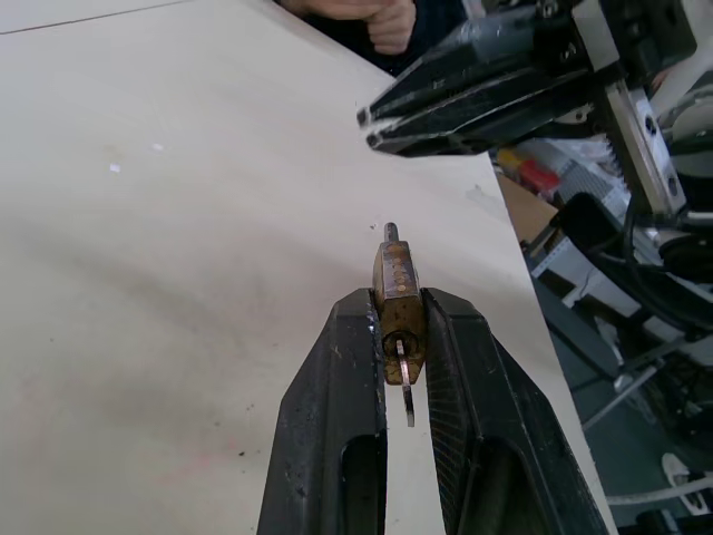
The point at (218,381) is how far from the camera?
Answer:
Estimated at 155 millimetres.
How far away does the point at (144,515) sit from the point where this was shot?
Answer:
About 116 millimetres.
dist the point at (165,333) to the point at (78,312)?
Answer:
28 millimetres
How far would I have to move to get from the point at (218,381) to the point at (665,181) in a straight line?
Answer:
175 millimetres
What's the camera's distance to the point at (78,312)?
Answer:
Its depth is about 146 millimetres.
